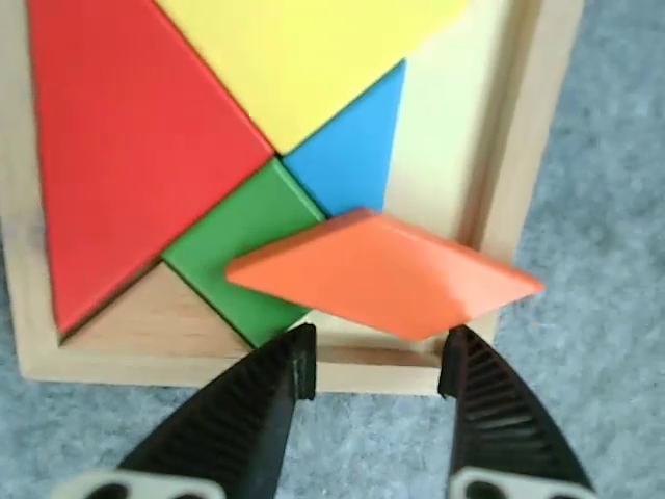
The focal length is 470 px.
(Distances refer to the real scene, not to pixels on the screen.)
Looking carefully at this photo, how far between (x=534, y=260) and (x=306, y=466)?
94 millimetres

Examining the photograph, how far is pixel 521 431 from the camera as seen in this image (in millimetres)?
85

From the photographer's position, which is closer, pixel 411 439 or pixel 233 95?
pixel 233 95

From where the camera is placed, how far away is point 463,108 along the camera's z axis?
4.49 inches

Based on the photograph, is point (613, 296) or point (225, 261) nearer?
point (225, 261)

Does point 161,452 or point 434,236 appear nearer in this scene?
point 161,452

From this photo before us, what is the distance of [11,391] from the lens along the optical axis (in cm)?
12.6

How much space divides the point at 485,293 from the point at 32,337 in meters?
0.112

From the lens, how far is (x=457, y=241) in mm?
127

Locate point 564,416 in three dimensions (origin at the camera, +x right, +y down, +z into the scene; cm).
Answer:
(7.2, 5.5, 15.6)

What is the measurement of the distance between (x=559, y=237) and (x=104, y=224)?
0.118 metres

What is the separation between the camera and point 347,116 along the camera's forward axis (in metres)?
0.106

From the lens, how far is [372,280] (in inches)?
4.43

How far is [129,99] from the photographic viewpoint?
0.099m

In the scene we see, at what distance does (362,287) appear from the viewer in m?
0.113

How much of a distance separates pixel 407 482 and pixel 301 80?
13.1 centimetres

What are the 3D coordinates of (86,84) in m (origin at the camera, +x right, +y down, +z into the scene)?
(-0.054, -0.034, 0.098)

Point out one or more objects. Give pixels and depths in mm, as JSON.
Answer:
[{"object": "orange parallelogram", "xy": [384, 273], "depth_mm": 112}, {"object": "light blue triangle", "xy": [353, 155], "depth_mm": 109}, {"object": "green square", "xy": [241, 216], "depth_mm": 110}]
